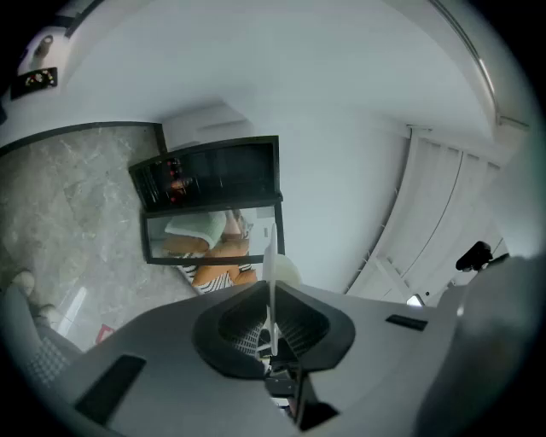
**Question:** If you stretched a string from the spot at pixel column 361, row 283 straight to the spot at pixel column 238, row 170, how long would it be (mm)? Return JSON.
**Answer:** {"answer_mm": 2984}

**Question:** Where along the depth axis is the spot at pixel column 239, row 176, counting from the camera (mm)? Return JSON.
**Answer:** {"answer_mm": 953}

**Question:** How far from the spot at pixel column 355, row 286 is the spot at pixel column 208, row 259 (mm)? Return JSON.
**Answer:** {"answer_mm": 2993}

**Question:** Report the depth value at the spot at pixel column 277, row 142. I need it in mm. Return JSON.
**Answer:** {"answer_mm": 598}

